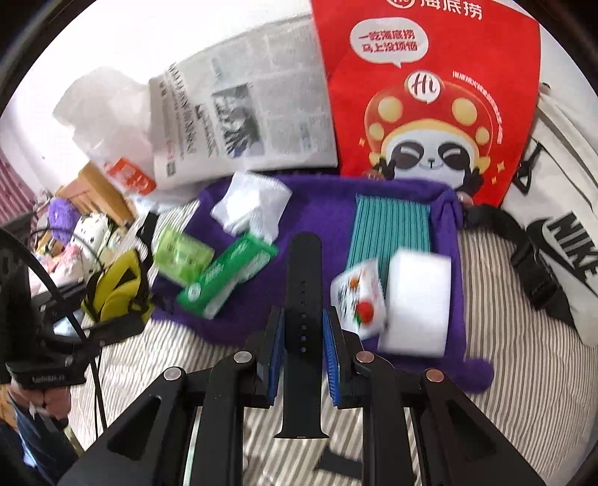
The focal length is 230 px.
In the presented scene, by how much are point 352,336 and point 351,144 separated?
226mm

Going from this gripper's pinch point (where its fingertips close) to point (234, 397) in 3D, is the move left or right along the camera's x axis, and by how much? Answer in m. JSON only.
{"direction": "left", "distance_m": 0.022}

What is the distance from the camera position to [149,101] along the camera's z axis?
23.8cm

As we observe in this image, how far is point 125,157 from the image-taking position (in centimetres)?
24.5

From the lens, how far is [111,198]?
0.634 metres

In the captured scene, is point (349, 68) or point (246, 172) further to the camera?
point (246, 172)

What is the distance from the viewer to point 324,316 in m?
0.114

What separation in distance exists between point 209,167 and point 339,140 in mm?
189

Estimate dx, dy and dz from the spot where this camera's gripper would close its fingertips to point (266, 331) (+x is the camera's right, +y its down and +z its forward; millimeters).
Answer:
(-17, -3, -35)

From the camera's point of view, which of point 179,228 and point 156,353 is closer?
point 156,353

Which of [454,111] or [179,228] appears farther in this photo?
[179,228]

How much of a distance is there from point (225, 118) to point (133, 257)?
221 millimetres

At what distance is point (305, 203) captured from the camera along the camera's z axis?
0.988ft

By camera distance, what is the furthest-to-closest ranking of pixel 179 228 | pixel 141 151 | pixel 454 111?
pixel 179 228 > pixel 141 151 > pixel 454 111

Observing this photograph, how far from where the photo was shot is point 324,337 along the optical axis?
4.08 inches

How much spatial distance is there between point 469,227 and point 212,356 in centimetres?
34.1

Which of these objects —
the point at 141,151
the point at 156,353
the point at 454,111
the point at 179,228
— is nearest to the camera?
the point at 454,111

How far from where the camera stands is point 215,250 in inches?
11.41

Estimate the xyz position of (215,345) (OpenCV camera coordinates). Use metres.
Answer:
(-0.096, 0.100, 0.222)

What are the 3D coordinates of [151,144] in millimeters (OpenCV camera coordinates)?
(-229, -165, 260)

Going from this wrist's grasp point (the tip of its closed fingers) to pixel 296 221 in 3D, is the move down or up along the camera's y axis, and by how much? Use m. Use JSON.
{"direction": "up", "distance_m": 0.077}

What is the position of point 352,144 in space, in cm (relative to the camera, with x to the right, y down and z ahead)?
(5.8, -12.9, 24.5)

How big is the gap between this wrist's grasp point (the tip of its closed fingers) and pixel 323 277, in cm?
11.1

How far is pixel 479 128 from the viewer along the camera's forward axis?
0.516 feet

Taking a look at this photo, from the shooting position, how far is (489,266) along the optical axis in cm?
20.4
